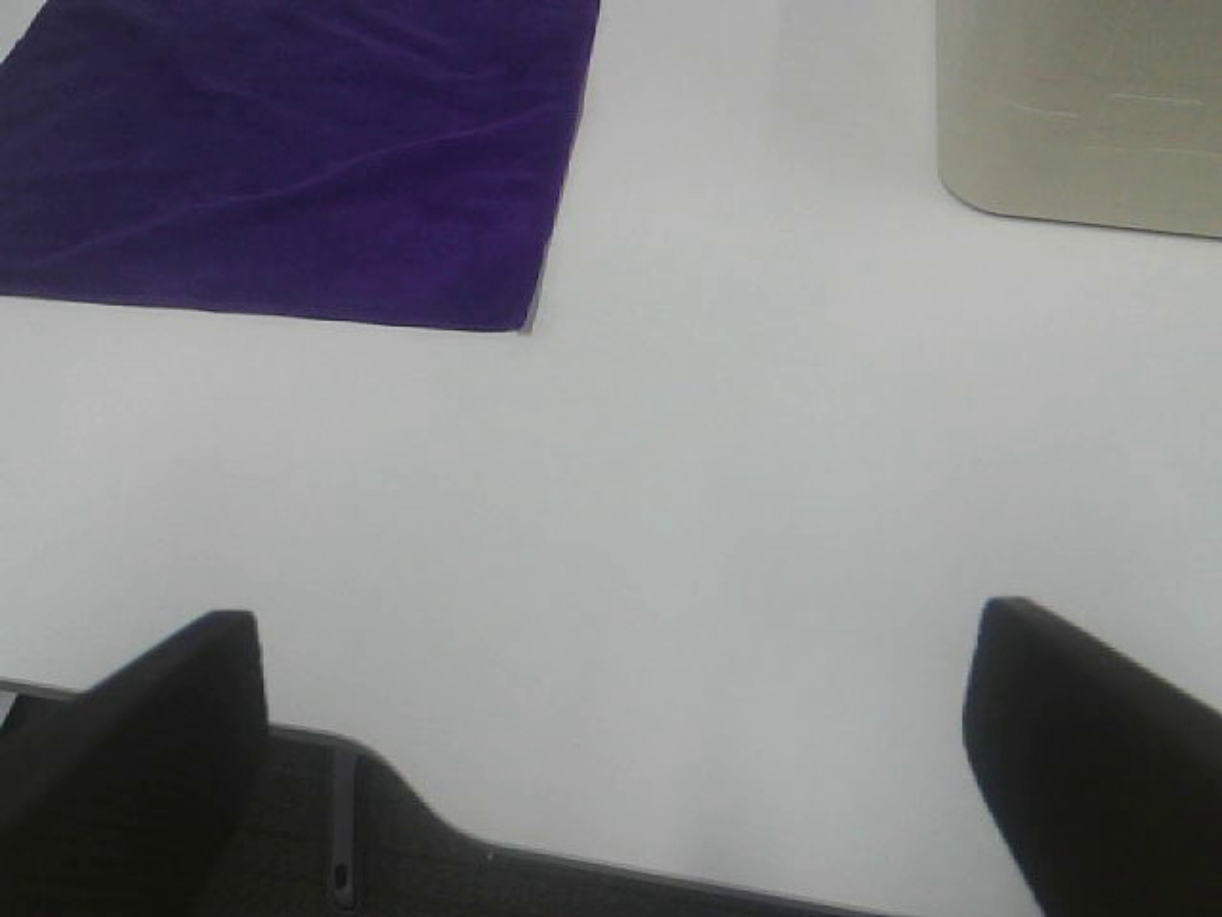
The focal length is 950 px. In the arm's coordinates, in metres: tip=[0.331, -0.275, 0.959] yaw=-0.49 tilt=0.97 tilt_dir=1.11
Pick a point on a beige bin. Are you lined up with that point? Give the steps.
Beige bin: at (1079, 106)
Going straight down, the gripper lands: below the image
Error right in the image: about 0.198 m
Error up in the image: about 0.302 m
Image right, in the arm's axes = (cos(yaw), sin(yaw)) = (cos(-0.49), sin(-0.49)) = (0.882, -0.471)
Image up, in the arm's axes = (-sin(yaw), cos(yaw)) = (0.471, 0.882)
Move = error right * image right + error up * image up = 0.198 * (0.882, -0.471) + 0.302 * (0.471, 0.882) = (0.317, 0.173) m
Goal = tip + move = (0.331, -0.275) + (0.317, 0.173) = (0.648, -0.102) m
Distance to move = sqrt(0.317^2 + 0.173^2) = 0.361 m
Lined up (within 0.02 m)? 0.361 >= 0.02, so no
